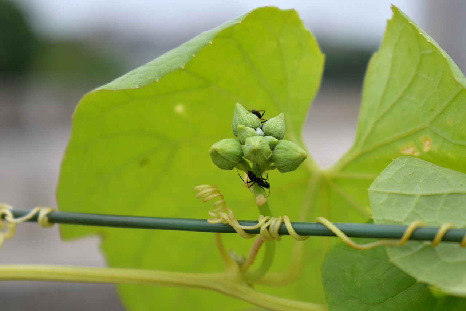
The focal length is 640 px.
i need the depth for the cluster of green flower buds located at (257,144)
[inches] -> Depth: 8 in.
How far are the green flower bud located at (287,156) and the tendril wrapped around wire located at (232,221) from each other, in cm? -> Roughly 3 cm in a straight line.
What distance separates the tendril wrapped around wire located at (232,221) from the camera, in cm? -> The tendril wrapped around wire located at (232,221) sits about 21 cm away.
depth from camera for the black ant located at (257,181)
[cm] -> Its depth is about 20 cm.
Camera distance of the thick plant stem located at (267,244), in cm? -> It's 22 cm away.
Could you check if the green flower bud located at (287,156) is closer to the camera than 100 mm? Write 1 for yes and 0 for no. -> 0
